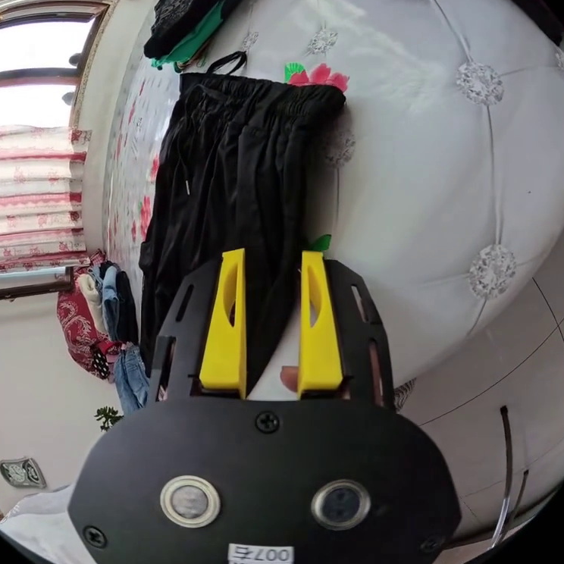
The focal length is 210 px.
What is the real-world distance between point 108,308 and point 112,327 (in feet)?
0.436

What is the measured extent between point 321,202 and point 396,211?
6.0 centimetres

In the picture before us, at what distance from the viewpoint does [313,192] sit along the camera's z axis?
163mm

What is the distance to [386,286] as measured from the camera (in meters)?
0.138

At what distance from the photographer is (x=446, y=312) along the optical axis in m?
0.117

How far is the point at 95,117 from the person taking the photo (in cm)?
87.5

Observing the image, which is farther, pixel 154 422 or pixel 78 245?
pixel 78 245

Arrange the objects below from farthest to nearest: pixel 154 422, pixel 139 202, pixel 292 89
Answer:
pixel 139 202, pixel 292 89, pixel 154 422

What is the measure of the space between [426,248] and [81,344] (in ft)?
7.507

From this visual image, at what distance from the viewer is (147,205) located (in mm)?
494

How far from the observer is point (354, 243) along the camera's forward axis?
14.8 cm

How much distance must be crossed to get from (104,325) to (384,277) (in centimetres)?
144.4

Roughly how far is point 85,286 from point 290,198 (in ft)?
4.498

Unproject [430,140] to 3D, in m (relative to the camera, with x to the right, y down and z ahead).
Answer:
(0.096, -0.084, 0.098)

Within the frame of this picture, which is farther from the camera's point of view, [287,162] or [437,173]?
[287,162]

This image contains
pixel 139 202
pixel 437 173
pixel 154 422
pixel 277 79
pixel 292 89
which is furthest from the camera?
pixel 139 202

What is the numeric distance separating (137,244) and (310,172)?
27.17 inches

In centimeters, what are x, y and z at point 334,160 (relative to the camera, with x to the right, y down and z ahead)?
(4.2, -9.2, 14.5)

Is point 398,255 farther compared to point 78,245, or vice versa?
point 78,245

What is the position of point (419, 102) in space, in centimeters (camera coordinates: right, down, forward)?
(9.5, -11.3, 9.2)

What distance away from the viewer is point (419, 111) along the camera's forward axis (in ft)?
0.310

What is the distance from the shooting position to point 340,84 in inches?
4.81

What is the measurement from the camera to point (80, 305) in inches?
56.14
